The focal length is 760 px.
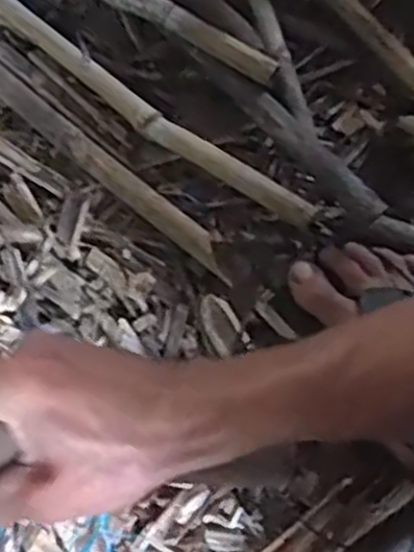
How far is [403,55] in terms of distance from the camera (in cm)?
68.3

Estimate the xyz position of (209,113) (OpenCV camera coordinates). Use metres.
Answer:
(0.001, -0.144, 0.676)

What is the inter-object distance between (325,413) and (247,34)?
0.40 meters

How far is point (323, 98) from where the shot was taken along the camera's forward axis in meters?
0.69

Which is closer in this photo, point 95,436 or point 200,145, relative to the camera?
point 95,436

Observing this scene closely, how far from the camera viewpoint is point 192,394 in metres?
0.34

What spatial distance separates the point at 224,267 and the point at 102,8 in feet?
0.88

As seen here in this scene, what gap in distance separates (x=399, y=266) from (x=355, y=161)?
0.11 m

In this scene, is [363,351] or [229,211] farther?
[229,211]

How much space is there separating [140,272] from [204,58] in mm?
194

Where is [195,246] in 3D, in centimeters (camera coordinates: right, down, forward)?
(-1.0, -2.3, 60.8)

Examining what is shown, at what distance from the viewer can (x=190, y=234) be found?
60.8 centimetres

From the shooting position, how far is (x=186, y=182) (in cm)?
66.1

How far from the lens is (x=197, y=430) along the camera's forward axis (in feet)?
1.08

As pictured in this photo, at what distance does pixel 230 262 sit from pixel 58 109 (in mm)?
197

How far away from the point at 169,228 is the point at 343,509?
0.26m

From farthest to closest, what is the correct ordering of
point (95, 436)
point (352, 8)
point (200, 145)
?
1. point (352, 8)
2. point (200, 145)
3. point (95, 436)

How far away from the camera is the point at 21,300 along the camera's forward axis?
21.66 inches

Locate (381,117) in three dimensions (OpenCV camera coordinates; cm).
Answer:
(15.0, -13.8, 68.0)

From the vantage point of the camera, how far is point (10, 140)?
63.9 centimetres

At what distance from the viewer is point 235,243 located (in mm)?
624

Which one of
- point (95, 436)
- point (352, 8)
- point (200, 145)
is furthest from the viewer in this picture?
point (352, 8)
